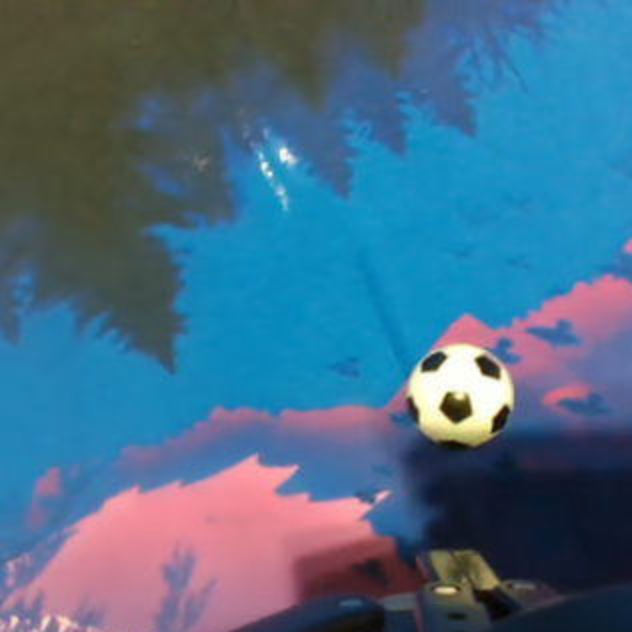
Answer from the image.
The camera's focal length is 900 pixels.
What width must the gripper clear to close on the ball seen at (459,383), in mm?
34 millimetres
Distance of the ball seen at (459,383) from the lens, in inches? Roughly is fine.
11 inches
